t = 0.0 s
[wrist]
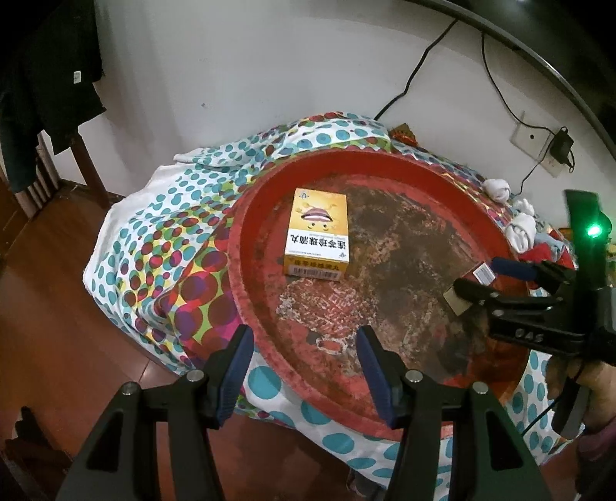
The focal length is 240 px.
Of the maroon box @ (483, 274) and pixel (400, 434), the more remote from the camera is the maroon box @ (483, 274).
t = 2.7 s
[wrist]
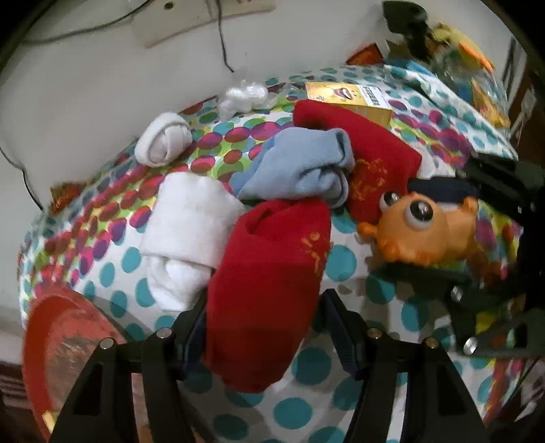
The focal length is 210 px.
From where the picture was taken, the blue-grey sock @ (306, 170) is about 9 centimetres away.
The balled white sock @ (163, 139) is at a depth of 16 centimetres.
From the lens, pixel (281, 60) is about 22 centimetres away.
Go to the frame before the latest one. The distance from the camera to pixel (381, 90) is 35 centimetres.
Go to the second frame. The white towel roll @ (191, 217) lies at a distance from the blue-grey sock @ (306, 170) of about 6 centimetres.
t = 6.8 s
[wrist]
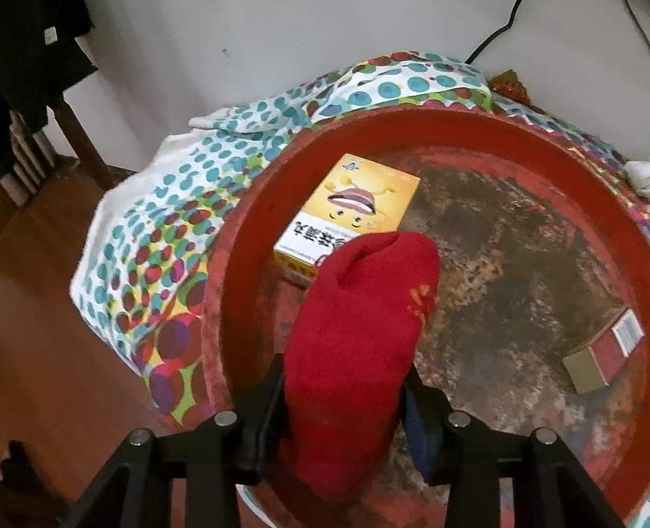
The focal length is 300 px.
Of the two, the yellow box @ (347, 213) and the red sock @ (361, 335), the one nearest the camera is the red sock.
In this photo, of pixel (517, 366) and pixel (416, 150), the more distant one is pixel (416, 150).
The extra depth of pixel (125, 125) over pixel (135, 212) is 42 centimetres.
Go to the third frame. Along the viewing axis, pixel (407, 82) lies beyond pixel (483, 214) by 8 centimetres.
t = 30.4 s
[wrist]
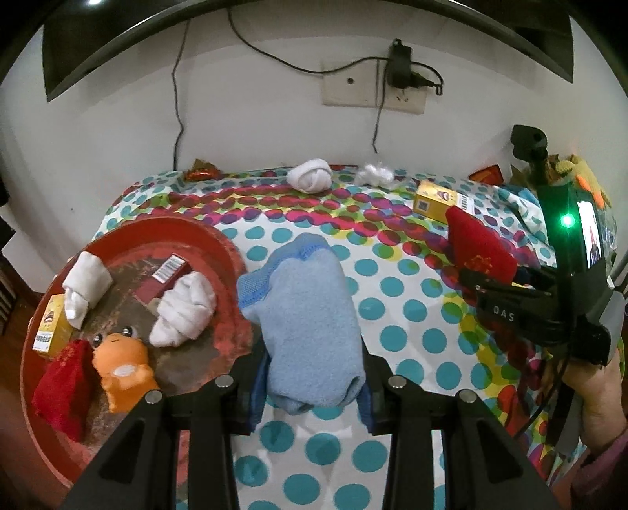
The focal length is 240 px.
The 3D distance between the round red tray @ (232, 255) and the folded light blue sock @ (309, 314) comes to 13 centimetres.
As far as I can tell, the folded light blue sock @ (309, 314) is 9 centimetres from the camera.
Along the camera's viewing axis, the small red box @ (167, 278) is 19 centimetres out.
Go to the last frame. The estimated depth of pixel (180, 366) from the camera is 17 centimetres.
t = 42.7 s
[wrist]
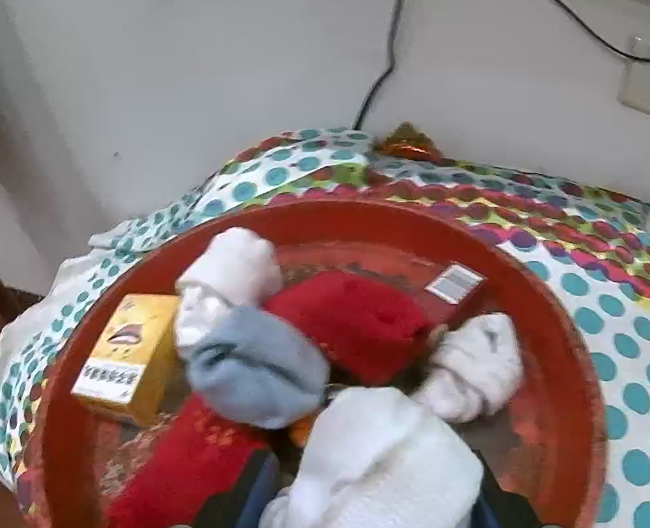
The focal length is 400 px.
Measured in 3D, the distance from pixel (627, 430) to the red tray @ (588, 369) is 6 centimetres.
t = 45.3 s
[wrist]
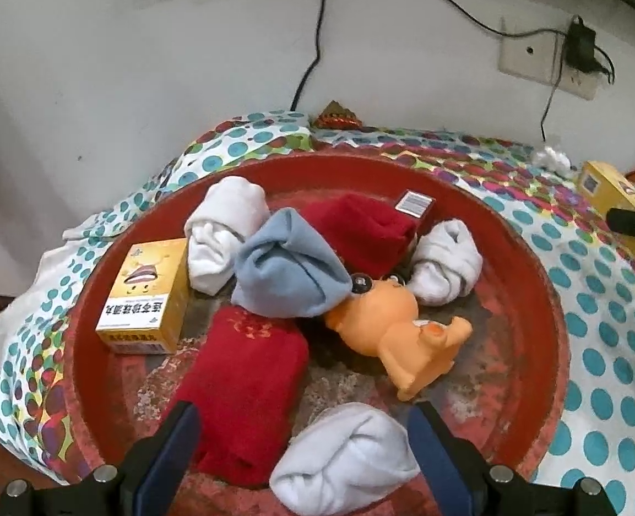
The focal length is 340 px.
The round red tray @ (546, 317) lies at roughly 17 centimetres from the camera.
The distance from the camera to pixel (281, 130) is 40 centimetres.
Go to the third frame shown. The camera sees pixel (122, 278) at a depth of 31 centimetres.
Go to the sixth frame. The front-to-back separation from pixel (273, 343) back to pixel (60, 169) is 40 centimetres.
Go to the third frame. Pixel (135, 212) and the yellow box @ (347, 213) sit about 38 centimetres from each other.
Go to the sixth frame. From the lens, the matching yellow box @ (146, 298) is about 20 centimetres away.
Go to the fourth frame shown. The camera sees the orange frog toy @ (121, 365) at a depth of 13 centimetres.
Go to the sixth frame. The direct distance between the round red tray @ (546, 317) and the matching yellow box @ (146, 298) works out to 25 centimetres.
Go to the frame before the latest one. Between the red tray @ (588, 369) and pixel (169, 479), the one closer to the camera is pixel (169, 479).
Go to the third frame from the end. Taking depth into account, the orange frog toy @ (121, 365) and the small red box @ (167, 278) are 9 centimetres apart.
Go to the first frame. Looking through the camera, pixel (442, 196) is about 28 centimetres away.
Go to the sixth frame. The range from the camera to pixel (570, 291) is 23 centimetres.
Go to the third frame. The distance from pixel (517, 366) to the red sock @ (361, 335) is 11 centimetres.
